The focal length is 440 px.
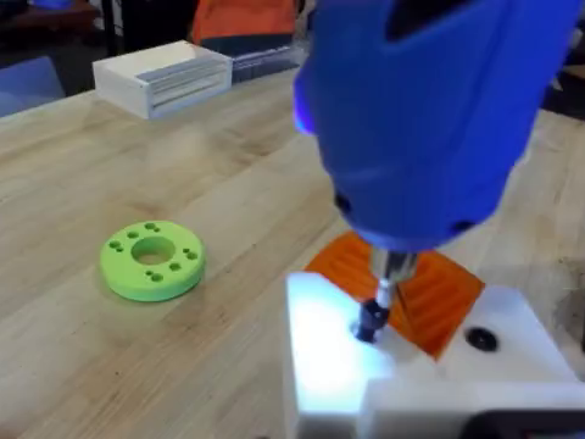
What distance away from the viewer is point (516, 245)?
49.1cm

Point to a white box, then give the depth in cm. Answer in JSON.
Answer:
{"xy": [163, 74], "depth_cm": 63.3}

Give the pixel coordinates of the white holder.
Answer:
(322, 354)

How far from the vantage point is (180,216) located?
0.455 meters

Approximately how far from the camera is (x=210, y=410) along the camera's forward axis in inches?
11.56

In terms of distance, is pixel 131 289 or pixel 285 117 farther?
pixel 285 117

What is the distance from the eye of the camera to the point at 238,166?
1.806 ft

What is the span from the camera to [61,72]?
1716 millimetres

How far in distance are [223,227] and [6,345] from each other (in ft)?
0.699

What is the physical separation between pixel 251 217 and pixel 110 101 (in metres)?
0.333

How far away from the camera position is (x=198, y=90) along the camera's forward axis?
2.246 ft

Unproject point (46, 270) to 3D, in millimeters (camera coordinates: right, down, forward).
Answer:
(-213, 44, 372)

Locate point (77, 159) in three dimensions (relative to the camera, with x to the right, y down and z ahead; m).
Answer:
(-0.257, -0.072, 0.517)

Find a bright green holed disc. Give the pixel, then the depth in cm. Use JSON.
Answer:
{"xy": [151, 259], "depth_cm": 39.5}

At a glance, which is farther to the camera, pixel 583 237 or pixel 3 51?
pixel 3 51

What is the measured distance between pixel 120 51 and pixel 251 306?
2856 mm

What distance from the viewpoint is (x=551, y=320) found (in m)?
0.408

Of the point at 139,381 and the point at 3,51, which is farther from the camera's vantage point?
the point at 3,51

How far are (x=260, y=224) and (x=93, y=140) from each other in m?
0.263

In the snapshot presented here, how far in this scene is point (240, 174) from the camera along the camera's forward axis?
53.3 centimetres

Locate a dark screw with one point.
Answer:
(371, 320)
